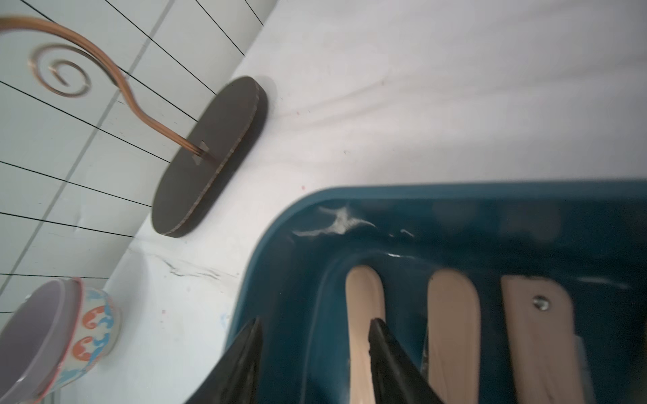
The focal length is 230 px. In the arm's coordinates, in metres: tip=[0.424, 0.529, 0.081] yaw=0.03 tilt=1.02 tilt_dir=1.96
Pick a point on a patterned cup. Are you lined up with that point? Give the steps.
Patterned cup: pixel (93, 333)
Spot straight below the gripper: (355, 329)
Gap right in the picture ≈ -0.308 m
Gap up in the picture ≈ -0.009 m
Picture right, in the arm's axes = (cos(yaw), sin(yaw)) = (cos(0.03), sin(0.03)) = (1.000, 0.030)
Picture up, in the arm's axes = (-sin(yaw), cos(yaw)) = (-0.030, 1.000)
Move = gap right × picture right + gap up × picture up = -0.308 × (1.000, 0.030) + (-0.009) × (-0.030, 1.000) = (-0.308, -0.018) m
Goal = tip + move = (0.424, 0.529) + (-0.308, -0.018) = (0.116, 0.511) m
Distance to move = √((-0.308)² + (-0.018)²) = 0.309 m
Lined up (within 0.02 m)? 0.309 ≥ 0.02, so no
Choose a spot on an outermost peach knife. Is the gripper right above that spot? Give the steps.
Outermost peach knife: pixel (364, 297)
Spot straight below the gripper: (355, 329)
Gap right in the picture ≈ 0.006 m
Gap up in the picture ≈ 0.016 m
Picture right, in the arm's axes = (cos(yaw), sin(yaw)) = (cos(0.03), sin(0.03)) = (1.000, 0.030)
Picture up, in the arm's axes = (-sin(yaw), cos(yaw)) = (-0.030, 1.000)
Move = gap right × picture right + gap up × picture up = 0.006 × (1.000, 0.030) + 0.016 × (-0.030, 1.000) = (0.006, 0.016) m
Goal = tip + move = (0.424, 0.529) + (0.006, 0.016) = (0.430, 0.545) m
Distance to move = √(0.006² + 0.016²) = 0.017 m
Lined up (within 0.02 m)? 0.017 < 0.02, so yes
